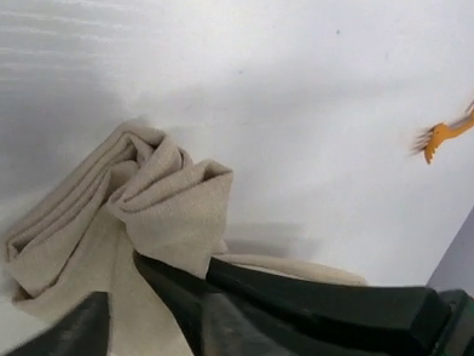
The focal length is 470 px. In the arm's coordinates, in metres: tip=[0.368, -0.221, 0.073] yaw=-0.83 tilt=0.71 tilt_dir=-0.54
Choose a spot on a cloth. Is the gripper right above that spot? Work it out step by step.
Cloth: at (138, 195)
Spot straight below the gripper: (72, 221)
Error right in the image ≈ 0.020 m
Error up in the image ≈ 0.012 m
Image right, in the arm's axes = (cos(yaw), sin(yaw)) = (cos(-0.83), sin(-0.83)) = (0.675, -0.738)
Image up, in the arm's axes = (-sin(yaw), cos(yaw)) = (0.738, 0.675)
Move = error right × image right + error up × image up = 0.020 × (0.675, -0.738) + 0.012 × (0.738, 0.675) = (0.022, -0.007) m
New position = tip + move = (0.368, -0.221) + (0.022, -0.007) = (0.390, -0.228) m
Distance to move = √(0.022² + (-0.007)²) = 0.023 m
Lined up (within 0.02 m)? 0.023 ≥ 0.02, so no
